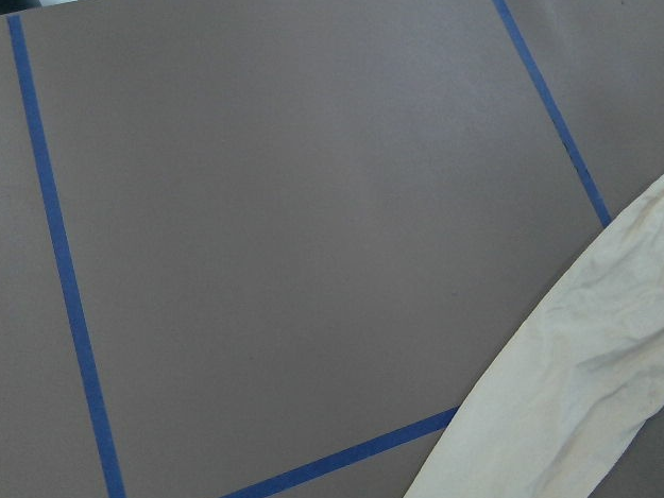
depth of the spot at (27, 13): 39.0 centimetres
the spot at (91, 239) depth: 34.7 centimetres
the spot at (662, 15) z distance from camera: 46.0 centimetres
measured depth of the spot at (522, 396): 34.2 centimetres
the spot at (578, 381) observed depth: 34.9 centimetres
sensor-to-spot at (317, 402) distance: 33.4 centimetres
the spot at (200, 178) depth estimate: 36.8 centimetres
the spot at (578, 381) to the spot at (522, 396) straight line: 4.4 centimetres
